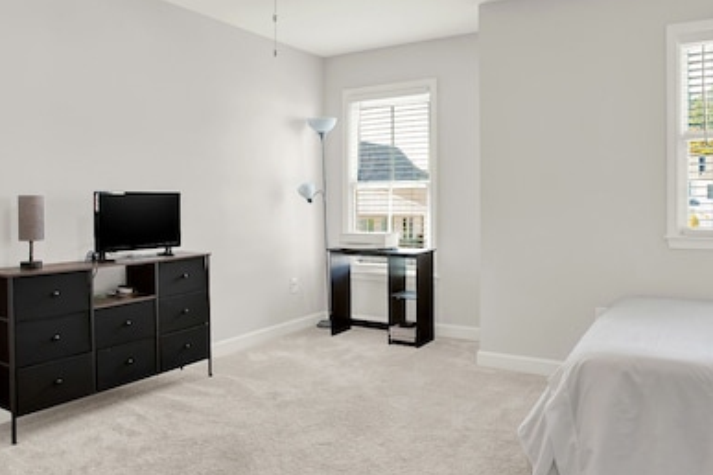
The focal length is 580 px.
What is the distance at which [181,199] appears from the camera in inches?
176

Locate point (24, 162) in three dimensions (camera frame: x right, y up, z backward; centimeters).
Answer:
(-194, 45, -354)

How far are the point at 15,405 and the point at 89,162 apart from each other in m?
1.53

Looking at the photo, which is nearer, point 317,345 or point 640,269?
point 640,269

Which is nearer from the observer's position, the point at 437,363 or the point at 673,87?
the point at 673,87

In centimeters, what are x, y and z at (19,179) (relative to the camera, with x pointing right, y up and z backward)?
(-196, 35, -352)

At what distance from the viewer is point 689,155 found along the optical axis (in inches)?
140

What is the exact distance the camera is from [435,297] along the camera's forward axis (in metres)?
5.38

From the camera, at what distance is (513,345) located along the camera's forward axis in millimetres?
4270

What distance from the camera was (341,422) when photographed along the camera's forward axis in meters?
3.35

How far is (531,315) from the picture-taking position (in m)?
4.18

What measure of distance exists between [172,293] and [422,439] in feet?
6.32

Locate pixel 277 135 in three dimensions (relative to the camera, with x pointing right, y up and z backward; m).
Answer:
(-0.72, 0.95, -5.36)

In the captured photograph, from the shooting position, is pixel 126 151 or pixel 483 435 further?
pixel 126 151

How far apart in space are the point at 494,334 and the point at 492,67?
6.52ft

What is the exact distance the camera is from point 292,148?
5.54 metres

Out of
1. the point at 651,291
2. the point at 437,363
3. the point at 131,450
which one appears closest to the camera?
the point at 131,450

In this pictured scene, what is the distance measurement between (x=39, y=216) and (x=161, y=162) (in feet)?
3.64

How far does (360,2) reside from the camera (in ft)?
13.8

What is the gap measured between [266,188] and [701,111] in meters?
3.46

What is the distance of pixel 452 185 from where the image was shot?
17.2 feet

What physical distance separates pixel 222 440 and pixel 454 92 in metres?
3.47

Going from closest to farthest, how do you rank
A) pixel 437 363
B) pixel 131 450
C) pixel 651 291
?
pixel 131 450
pixel 651 291
pixel 437 363
